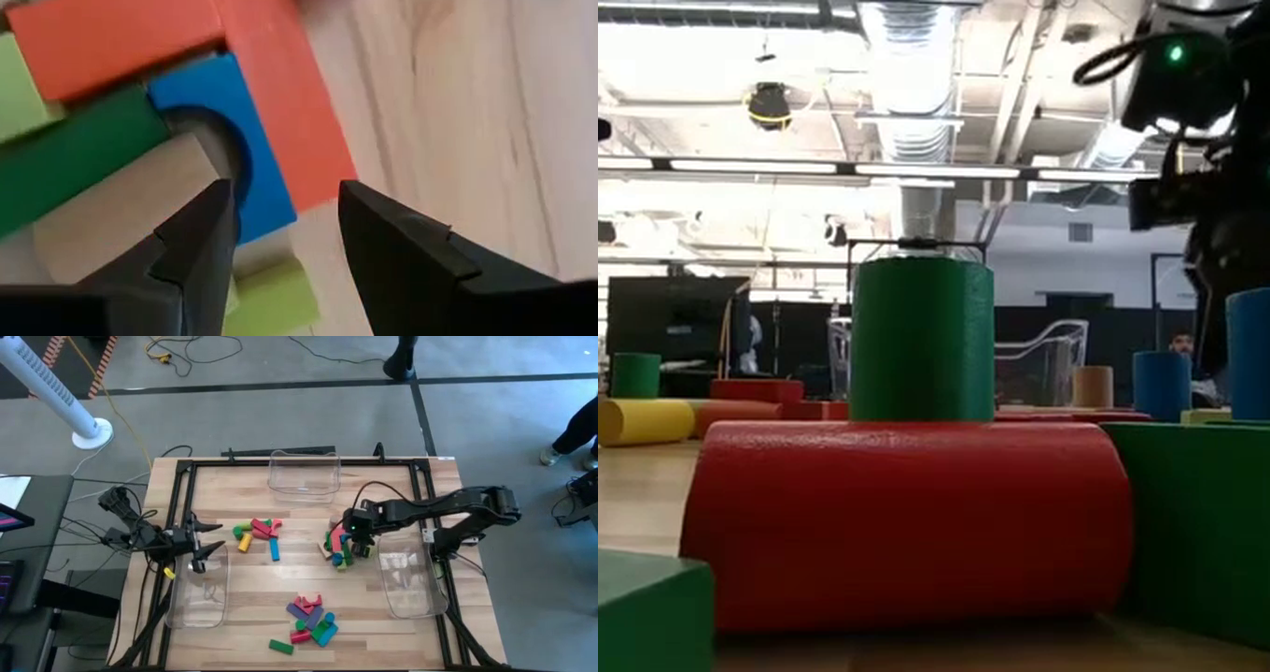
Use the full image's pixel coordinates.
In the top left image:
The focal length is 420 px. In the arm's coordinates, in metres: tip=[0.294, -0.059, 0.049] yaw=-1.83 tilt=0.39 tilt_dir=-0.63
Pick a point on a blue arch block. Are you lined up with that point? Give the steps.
Blue arch block: pixel (265, 173)
Where the gripper would land: (269, 182)
Error right in the image ~ -0.002 m
Error up in the image ~ 0.003 m
Image right, in the arm's axes = (cos(yaw), sin(yaw)) = (cos(-1.83), sin(-1.83)) = (-0.256, -0.967)
Image up, in the arm's axes = (-sin(yaw), cos(yaw)) = (0.967, -0.256)
Move = error right * image right + error up * image up = -0.002 * (-0.256, -0.967) + 0.003 * (0.967, -0.256) = (0.003, 0.001) m
Goal = tip + move = (0.294, -0.059) + (0.003, 0.001) = (0.297, -0.058) m
Length of the move = sqrt(0.003**2 + 0.001**2) = 0.003 m
Lined up (within 0.02 m)? 0.003 < 0.02, so yes
